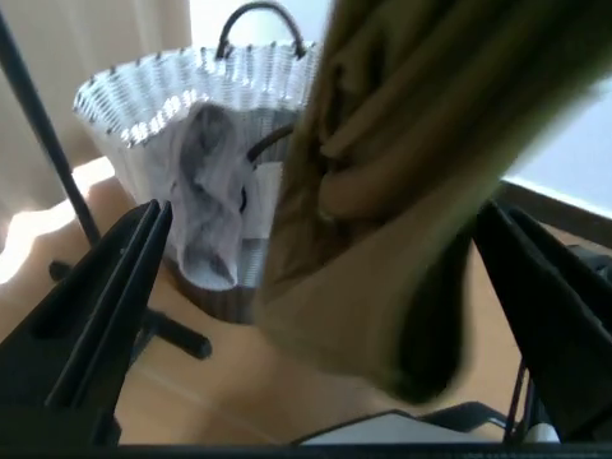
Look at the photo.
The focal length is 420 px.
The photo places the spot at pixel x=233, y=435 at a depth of 72.4 centimeters.
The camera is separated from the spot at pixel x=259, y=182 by 52.0 centimeters.
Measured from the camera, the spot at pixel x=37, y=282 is 84.2 centimeters away.
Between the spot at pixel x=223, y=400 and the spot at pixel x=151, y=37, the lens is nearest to the spot at pixel x=223, y=400.
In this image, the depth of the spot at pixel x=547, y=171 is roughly 105.8 centimeters.
